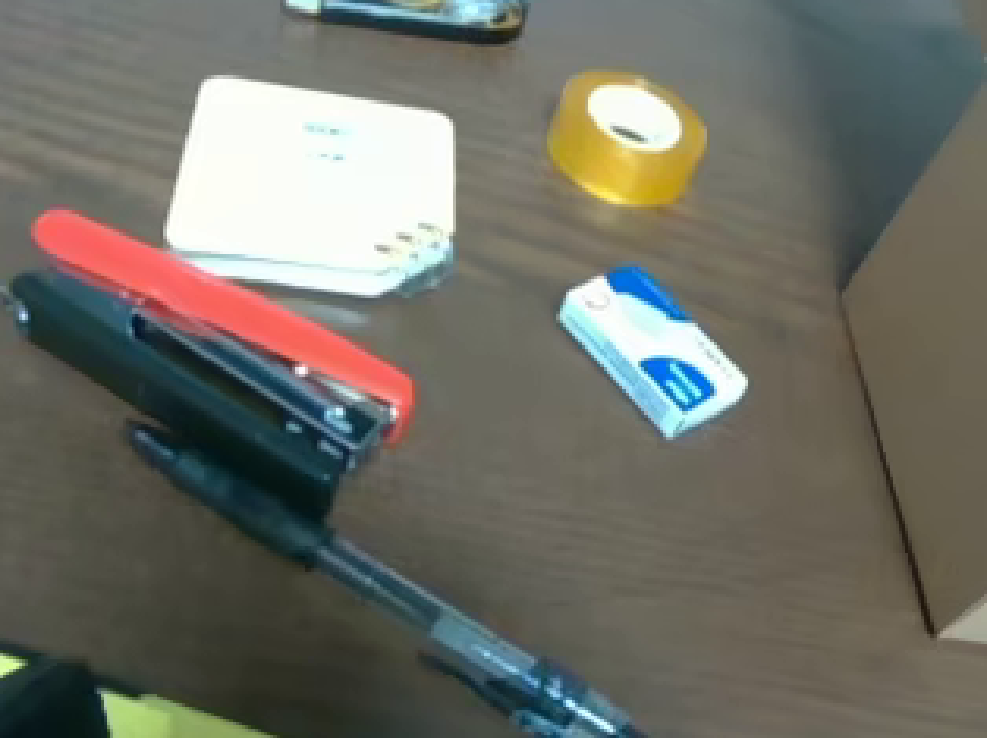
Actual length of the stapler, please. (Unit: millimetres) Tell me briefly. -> Around 97 mm long.
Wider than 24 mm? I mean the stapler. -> yes
